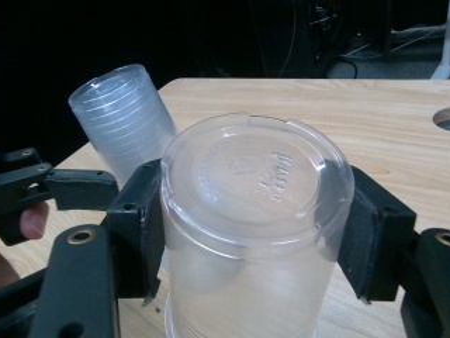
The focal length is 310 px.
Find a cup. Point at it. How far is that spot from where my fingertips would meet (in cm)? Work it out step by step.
Where the fingertips would meet: pixel (238, 186), depth ≈ 11.2 cm
Cup: pixel (258, 179), depth ≈ 8.2 cm
Ahead = object depth - fingertip depth = 8.2 - 11.2 = -3.0 cm
Right of the fingertips ≈ 0.3 cm
Down from the fingertips ≈ -0.4 cm
Distance = √(ahead² + right² + down²) = √((-3.0)² + 0.3² + (-0.4)²) = 3.0 cm
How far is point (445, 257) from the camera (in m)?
0.06
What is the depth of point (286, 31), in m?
1.44
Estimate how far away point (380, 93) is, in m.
0.41
